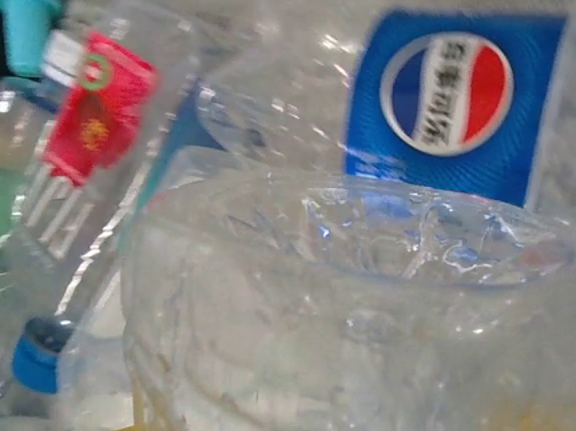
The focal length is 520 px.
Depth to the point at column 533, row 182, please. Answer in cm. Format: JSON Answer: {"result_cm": 10.1}
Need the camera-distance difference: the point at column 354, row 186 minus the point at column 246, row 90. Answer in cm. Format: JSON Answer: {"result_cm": -3.0}
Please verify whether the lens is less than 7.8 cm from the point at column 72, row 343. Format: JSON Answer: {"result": false}
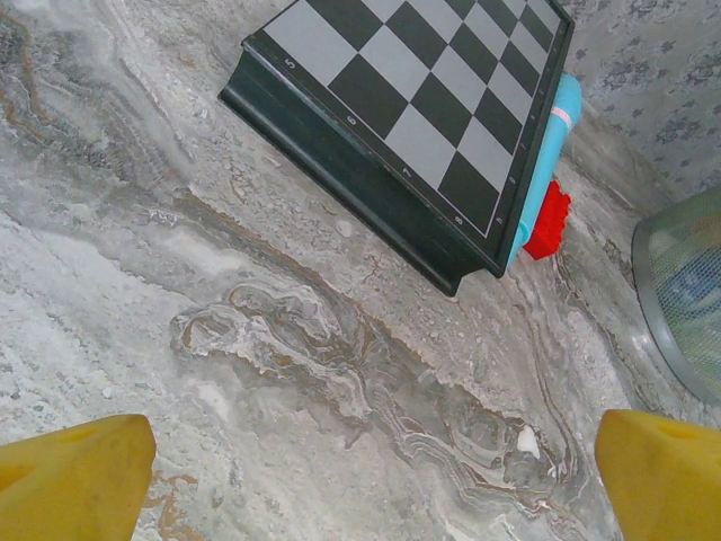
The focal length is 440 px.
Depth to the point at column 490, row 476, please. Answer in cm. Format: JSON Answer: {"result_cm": 25.4}
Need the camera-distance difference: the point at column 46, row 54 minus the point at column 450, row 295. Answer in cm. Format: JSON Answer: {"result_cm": -9.0}
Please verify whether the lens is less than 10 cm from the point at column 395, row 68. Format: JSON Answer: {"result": false}
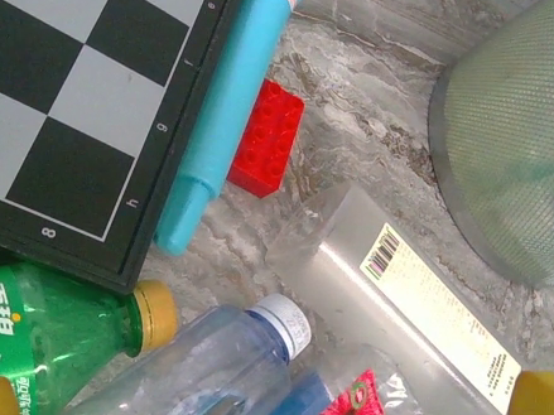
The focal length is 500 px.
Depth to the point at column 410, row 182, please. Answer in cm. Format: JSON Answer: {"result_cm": 36.9}
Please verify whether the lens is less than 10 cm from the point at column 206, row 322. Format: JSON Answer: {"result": false}
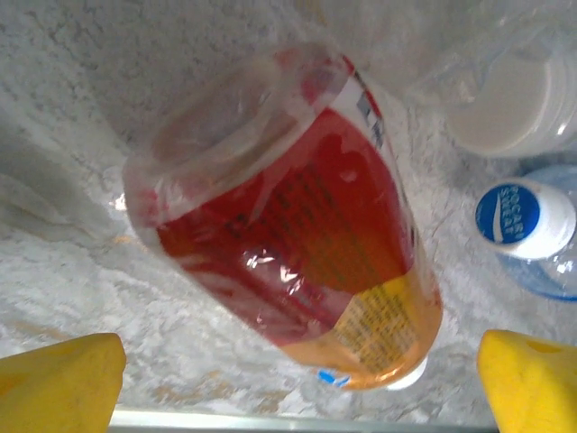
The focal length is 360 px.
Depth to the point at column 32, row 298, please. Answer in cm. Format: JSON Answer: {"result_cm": 11.0}
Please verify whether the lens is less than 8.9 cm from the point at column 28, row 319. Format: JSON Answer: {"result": false}
